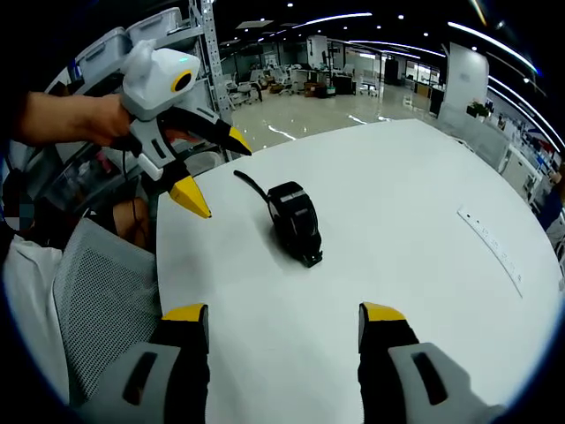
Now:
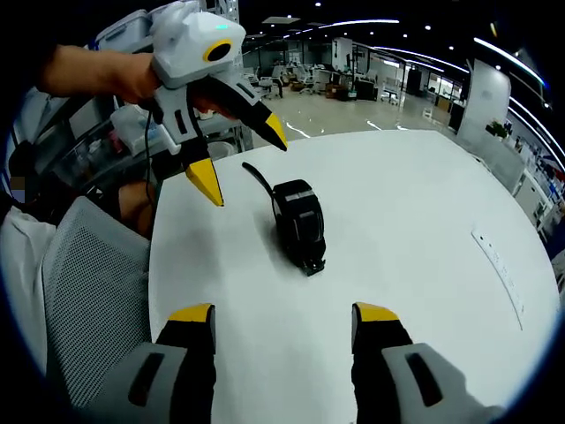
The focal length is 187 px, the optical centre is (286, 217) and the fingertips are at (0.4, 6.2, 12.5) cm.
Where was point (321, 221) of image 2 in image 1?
[315, 216]
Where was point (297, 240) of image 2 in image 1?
[296, 236]
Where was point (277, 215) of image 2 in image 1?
[274, 216]
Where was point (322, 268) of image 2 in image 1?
[320, 258]
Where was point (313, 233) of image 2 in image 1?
[309, 228]
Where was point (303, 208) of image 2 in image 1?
[297, 206]
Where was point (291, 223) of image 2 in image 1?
[289, 222]
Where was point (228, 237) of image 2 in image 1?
[228, 242]
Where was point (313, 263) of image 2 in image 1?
[312, 255]
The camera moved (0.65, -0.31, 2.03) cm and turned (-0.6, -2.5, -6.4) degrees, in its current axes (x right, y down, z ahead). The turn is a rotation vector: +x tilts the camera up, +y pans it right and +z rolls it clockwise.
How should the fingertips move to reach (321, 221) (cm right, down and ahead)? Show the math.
In image 1: (315, 216)
Lens distortion: small
Without the rotation = (315, 216) rotated by (0.6, 2.5, 6.4) degrees = (323, 218)
Disparity in y = 218 - 221 = -3 px, too small to triangulate
Depth by eye: about 19.9 cm
Right of the camera = (x - centre x) * depth / focal length = (321 - 286) * 19.9 / 187 = 3.7 cm
Down from the camera = (y - centre y) * depth / focal length = (221 - 217) * 19.9 / 187 = 0.4 cm
From the fingertips = (right, down, depth) - fingertips = (3.7, 0.4, 19.9) - (0.4, 6.2, 12.5) = (3.3, -5.8, 7.4) cm
Is that point where the fingertips would close? no
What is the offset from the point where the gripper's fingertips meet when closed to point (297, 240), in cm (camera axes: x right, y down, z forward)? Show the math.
In image 1: (296, 236)
Lens distortion: small
Without the rotation = (296, 236) rotated by (0.6, 2.5, 6.4) degrees = (302, 236)
Disparity in x = 302 - 297 = 5 px, too small to triangulate
Depth by eye: about 20.1 cm
Right of the camera = (x - centre x) * depth / focal length = (297 - 286) * 20.1 / 187 = 1.2 cm
Down from the camera = (y - centre y) * depth / focal length = (240 - 217) * 20.1 / 187 = 2.5 cm
From the fingertips = (right, down, depth) - fingertips = (1.2, 2.5, 20.1) - (0.4, 6.2, 12.5) = (0.8, -3.7, 7.6) cm
Is that point where the fingertips would close? no
